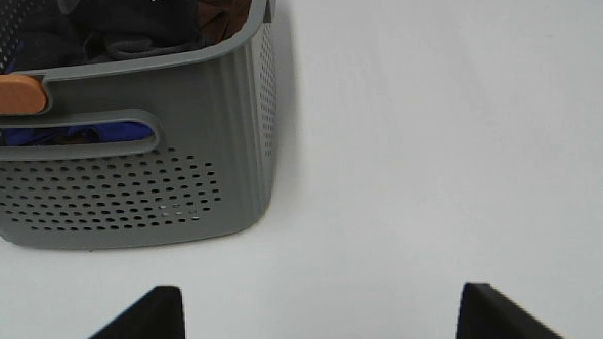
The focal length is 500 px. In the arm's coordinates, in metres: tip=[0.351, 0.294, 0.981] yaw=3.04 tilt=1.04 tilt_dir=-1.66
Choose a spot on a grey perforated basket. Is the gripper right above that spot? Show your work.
Grey perforated basket: at (147, 184)
Spot straight below the gripper: below the image
Gap right in the image ≈ -0.119 m
Gap up in the image ≈ 0.175 m
Image right, in the arm's axes = (cos(yaw), sin(yaw)) = (cos(3.04), sin(3.04)) = (-0.995, 0.101)
Image up, in the arm's axes = (-sin(yaw), cos(yaw)) = (-0.101, -0.995)
Move = gap right × image right + gap up × image up = -0.119 × (-0.995, 0.101) + 0.175 × (-0.101, -0.995) = (0.101, -0.186) m
Goal = tip + move = (0.351, 0.294) + (0.101, -0.186) = (0.452, 0.108) m
Length of the move = √(0.101² + (-0.186)²) = 0.212 m
Lined up (within 0.02 m)? 0.212 ≥ 0.02, so no
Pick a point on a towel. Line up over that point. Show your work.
Towel: at (137, 29)
Spot straight below the gripper: below the image
Gap right in the image ≈ -0.153 m
Gap up in the image ≈ 0.327 m
Image right, in the arm's axes = (cos(yaw), sin(yaw)) = (cos(3.04), sin(3.04)) = (-0.995, 0.101)
Image up, in the arm's axes = (-sin(yaw), cos(yaw)) = (-0.101, -0.995)
Move = gap right × image right + gap up × image up = -0.153 × (-0.995, 0.101) + 0.327 × (-0.101, -0.995) = (0.119, -0.341) m
Goal = tip + move = (0.351, 0.294) + (0.119, -0.341) = (0.470, -0.047) m
Length of the move = √(0.119² + (-0.341)²) = 0.361 m
Lined up before the move (within 0.02 m)? 0.361 ≥ 0.02, so no
